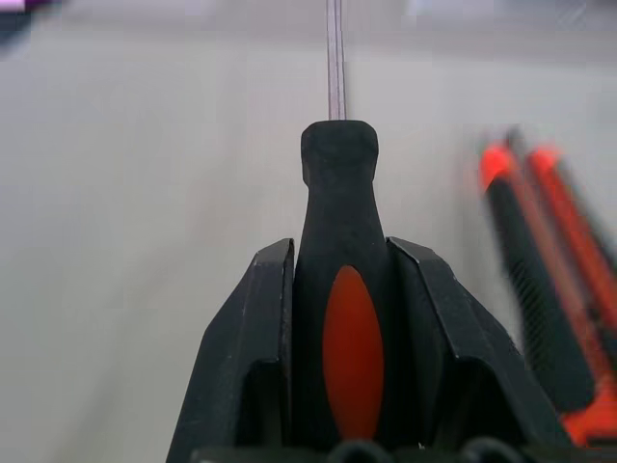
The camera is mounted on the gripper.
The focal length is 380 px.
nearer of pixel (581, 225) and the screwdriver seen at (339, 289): The screwdriver seen at (339, 289)
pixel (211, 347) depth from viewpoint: 0.061 m
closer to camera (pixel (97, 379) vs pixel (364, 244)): Pixel (364, 244)
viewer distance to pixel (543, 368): 0.111 m
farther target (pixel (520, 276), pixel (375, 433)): Pixel (520, 276)
